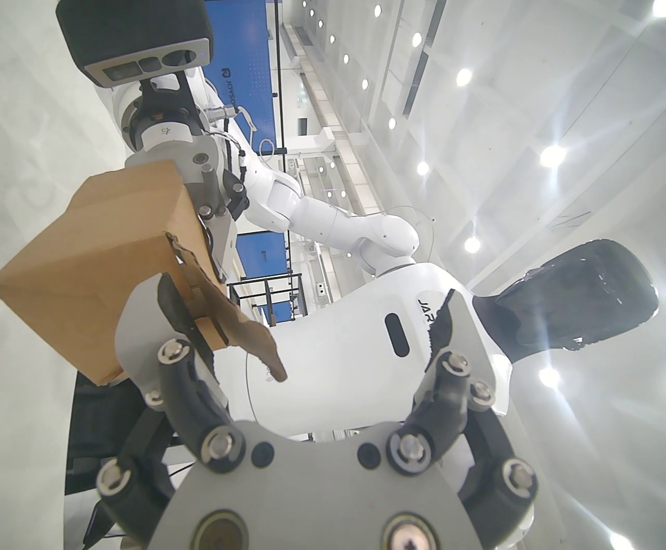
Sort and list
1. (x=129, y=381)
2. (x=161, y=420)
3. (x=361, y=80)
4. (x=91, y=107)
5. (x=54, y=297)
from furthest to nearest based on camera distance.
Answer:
1. (x=361, y=80)
2. (x=129, y=381)
3. (x=91, y=107)
4. (x=54, y=297)
5. (x=161, y=420)

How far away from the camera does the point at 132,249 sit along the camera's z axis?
102 millimetres

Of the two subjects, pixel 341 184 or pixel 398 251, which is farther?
pixel 341 184

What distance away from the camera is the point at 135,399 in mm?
657

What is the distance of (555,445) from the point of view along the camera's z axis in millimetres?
3185

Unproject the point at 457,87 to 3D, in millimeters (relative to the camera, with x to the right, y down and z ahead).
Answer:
(2342, -3231, 3990)

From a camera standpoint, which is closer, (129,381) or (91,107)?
(91,107)

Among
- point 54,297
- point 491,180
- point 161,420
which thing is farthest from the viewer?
point 491,180

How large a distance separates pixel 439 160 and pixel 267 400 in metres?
5.399

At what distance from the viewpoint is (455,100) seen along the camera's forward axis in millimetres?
4083

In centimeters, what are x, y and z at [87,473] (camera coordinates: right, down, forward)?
(-58.8, 49.2, 56.9)

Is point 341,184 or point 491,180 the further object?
point 341,184

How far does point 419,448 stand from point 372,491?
1.4 centimetres

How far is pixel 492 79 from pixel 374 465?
17.400ft

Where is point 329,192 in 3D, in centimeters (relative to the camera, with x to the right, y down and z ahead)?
(28.6, -226.8, 651.0)

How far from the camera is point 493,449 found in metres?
0.065

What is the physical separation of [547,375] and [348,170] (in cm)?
555.8

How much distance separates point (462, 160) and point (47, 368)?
5353mm

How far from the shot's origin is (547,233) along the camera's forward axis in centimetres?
354.2

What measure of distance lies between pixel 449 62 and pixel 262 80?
356.1 cm

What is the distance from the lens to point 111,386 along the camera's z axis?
2.129ft

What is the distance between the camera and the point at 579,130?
283.5 cm

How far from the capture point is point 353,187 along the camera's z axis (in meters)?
6.033
